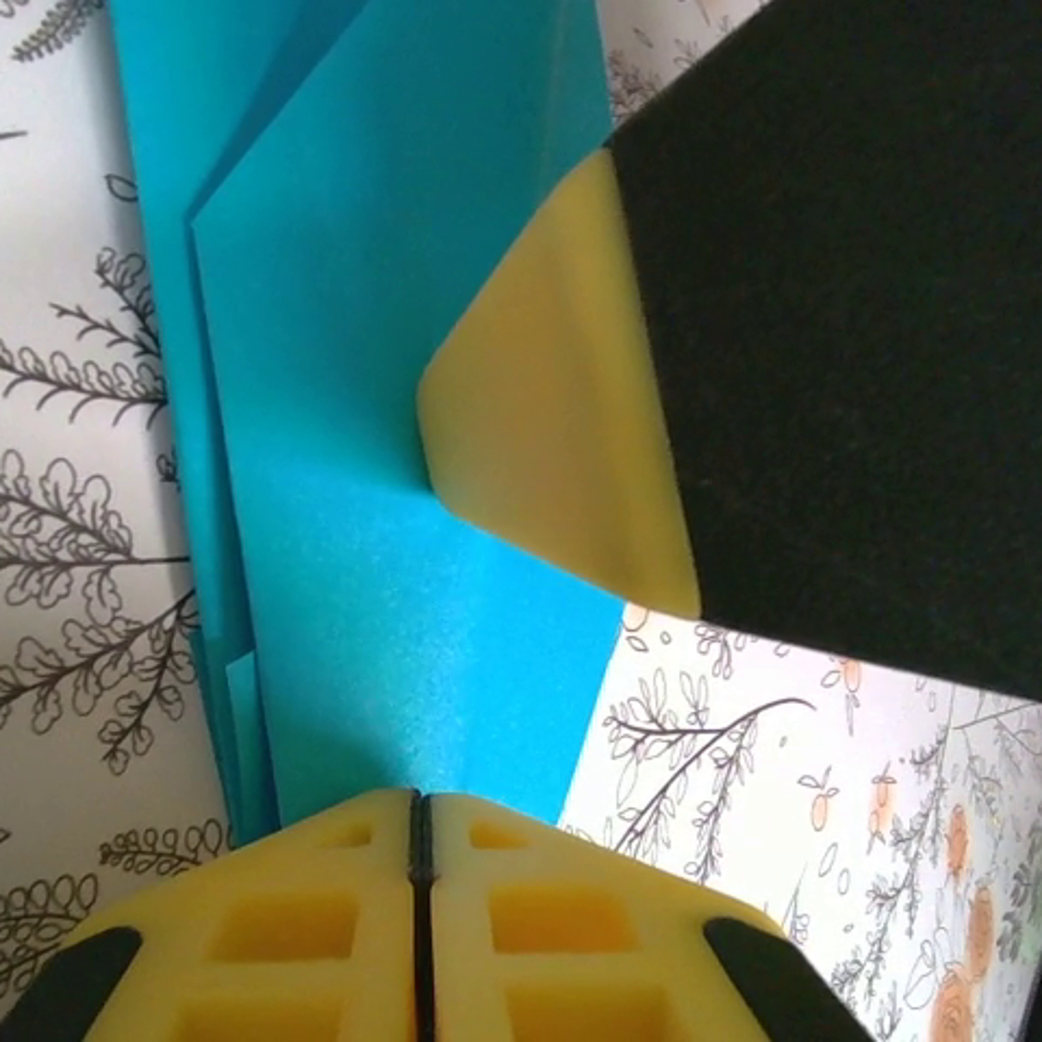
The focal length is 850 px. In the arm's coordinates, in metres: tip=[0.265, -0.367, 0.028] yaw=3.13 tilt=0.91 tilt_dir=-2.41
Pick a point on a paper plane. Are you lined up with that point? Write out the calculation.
Paper plane: at (354, 543)
Spot straight below the gripper: (351, 814)
Error right in the picture ≈ -0.003 m
Error up in the picture ≈ 0.032 m
Picture right, in the arm's axes = (cos(yaw), sin(yaw)) = (cos(3.13), sin(3.13)) = (-1.000, 0.012)
Picture up, in the arm's axes = (-sin(yaw), cos(yaw)) = (-0.012, -1.000)
Move = error right × picture right + error up × picture up = -0.003 × (-1.000, 0.012) + 0.032 × (-0.012, -1.000) = (0.003, -0.032) m
Target = tip + move = (0.265, -0.367) + (0.003, -0.032) = (0.268, -0.399) m
Length of the move = √(0.003² + (-0.032)²) = 0.032 m
Lined up (within 0.02 m)? 0.032 ≥ 0.02, so no
